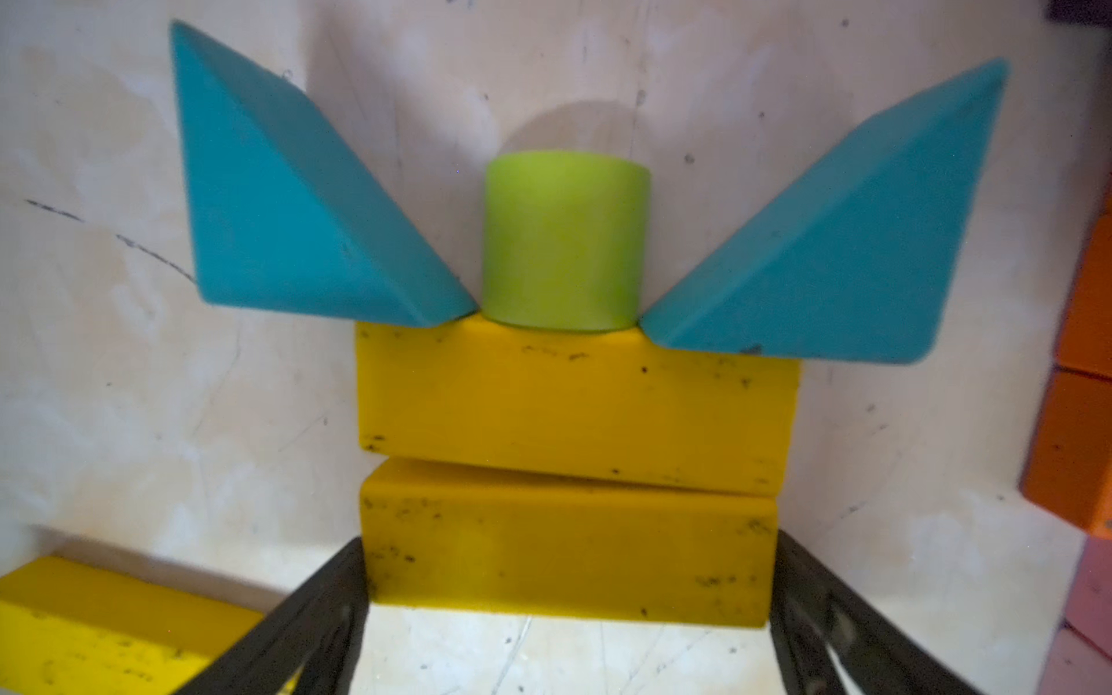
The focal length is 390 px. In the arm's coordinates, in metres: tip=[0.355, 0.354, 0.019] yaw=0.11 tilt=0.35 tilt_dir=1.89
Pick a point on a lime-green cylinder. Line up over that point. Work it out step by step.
Lime-green cylinder: pixel (565, 201)
Going straight down, the gripper lands at: (561, 565)
Offset right in the image ≈ 0.001 m
Offset up in the image ≈ 0.077 m
Image right, in the arm's axes = (cos(yaw), sin(yaw)) = (cos(0.11), sin(0.11)) = (0.994, 0.110)
Image up, in the arm's axes = (-sin(yaw), cos(yaw)) = (-0.110, 0.994)
Move = offset right × image right + offset up × image up = 0.001 × (0.994, 0.110) + 0.077 × (-0.110, 0.994) = (-0.007, 0.077) m
New position = tip + move = (0.355, 0.354) + (-0.007, 0.077) = (0.348, 0.431) m
Length of the move = √((-0.007)² + 0.077²) = 0.077 m
Lined up already (within 0.02 m)? 0.077 ≥ 0.02, so no
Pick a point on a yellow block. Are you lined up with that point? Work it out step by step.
Yellow block: pixel (476, 392)
Going straight down, the gripper lands at: (561, 565)
Offset right in the image ≈ -0.016 m
Offset up in the image ≈ 0.042 m
Image right, in the arm's axes = (cos(yaw), sin(yaw)) = (cos(0.11), sin(0.11)) = (0.994, 0.110)
Image up, in the arm's axes = (-sin(yaw), cos(yaw)) = (-0.110, 0.994)
Move = offset right × image right + offset up × image up = -0.016 × (0.994, 0.110) + 0.042 × (-0.110, 0.994) = (-0.021, 0.040) m
New position = tip + move = (0.355, 0.354) + (-0.021, 0.040) = (0.334, 0.394) m
Length of the move = √((-0.021)² + 0.040²) = 0.045 m
Lined up (within 0.02 m)? 0.045 ≥ 0.02, so no
